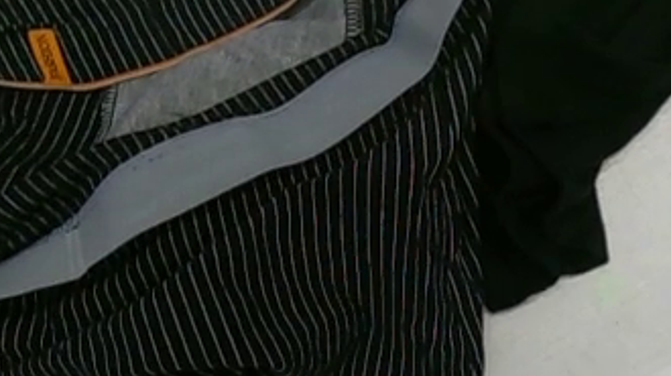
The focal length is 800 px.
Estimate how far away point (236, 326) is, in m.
0.309
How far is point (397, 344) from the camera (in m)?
0.315
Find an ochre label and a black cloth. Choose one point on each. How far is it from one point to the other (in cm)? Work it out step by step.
Ochre label: pixel (43, 39), depth ≈ 31.9 cm
Black cloth: pixel (604, 13), depth ≈ 33.8 cm
Offset in the image plane ≈ 23.3 cm
Depth offset = 33.8 − 31.9 = 1.9 cm
Total distance = √(offset in the image plane² + depth offset²) = √(23.3² + 1.9²) = 23.4 cm
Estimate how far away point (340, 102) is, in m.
0.311
